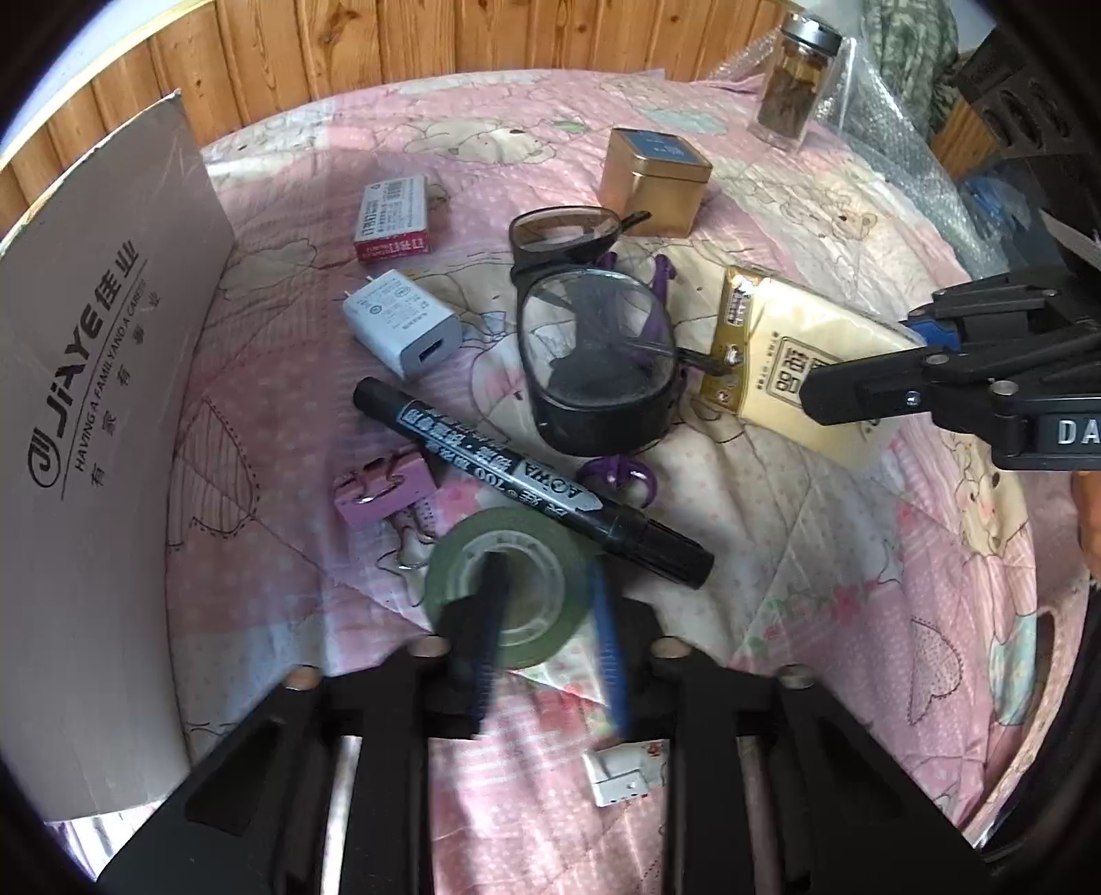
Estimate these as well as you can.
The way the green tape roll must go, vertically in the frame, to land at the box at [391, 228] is up.
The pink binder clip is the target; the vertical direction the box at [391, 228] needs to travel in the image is down.
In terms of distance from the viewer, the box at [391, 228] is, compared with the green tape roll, farther.
